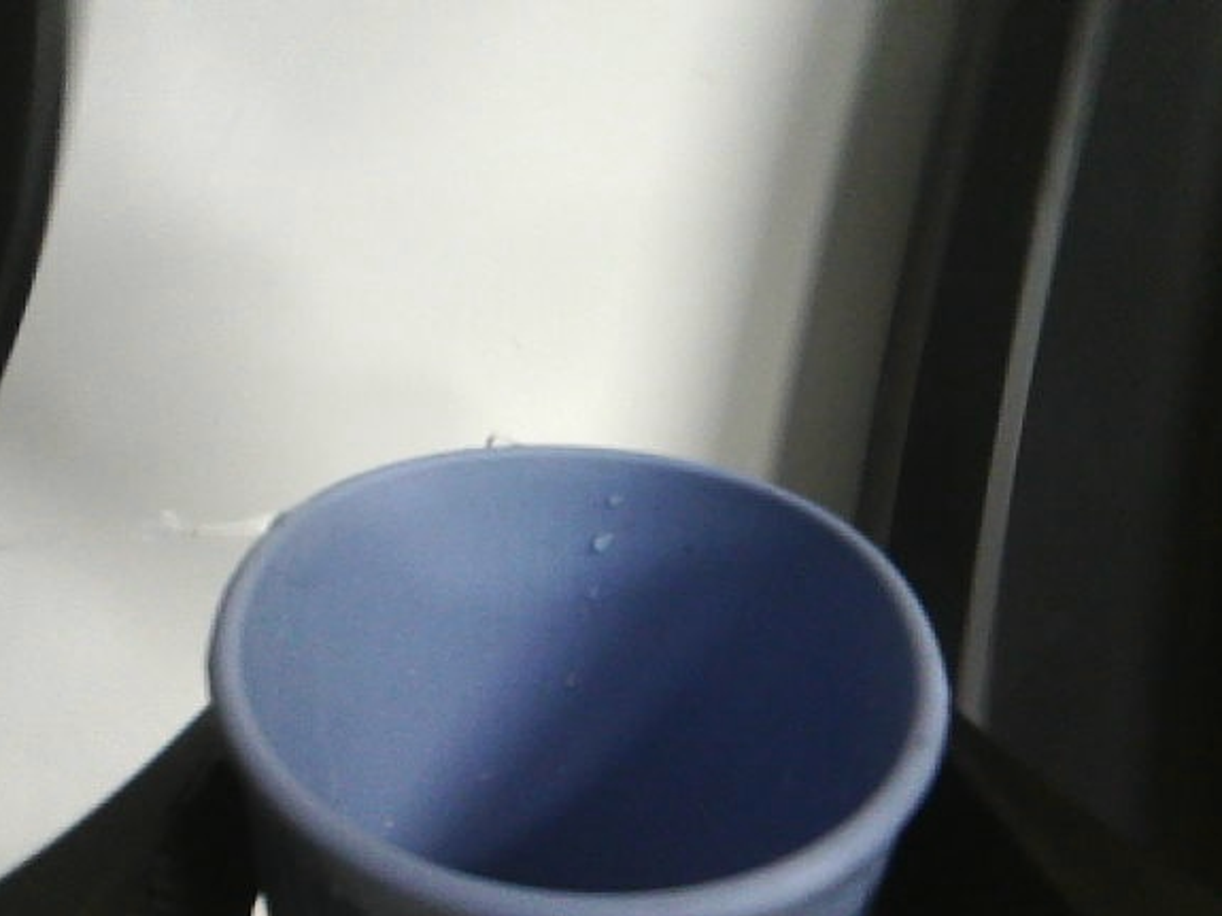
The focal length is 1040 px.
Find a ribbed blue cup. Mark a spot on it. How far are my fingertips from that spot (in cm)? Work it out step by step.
Where the fingertips would meet: pixel (581, 770), depth ≈ 11.7 cm
Ribbed blue cup: pixel (583, 721), depth ≈ 15.9 cm
Forward = object depth − fingertip depth = 15.9 − 11.7 = 4.2 cm
Right of the fingertips ≈ 0.0 cm
Down from the fingertips ≈ 0.4 cm
Distance = √(forward² + right² + down²) = √(4.2² + 0.0² + 0.4²) = 4.2 cm
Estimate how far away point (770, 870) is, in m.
0.092
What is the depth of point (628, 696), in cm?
15.7
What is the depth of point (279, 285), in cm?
34.8
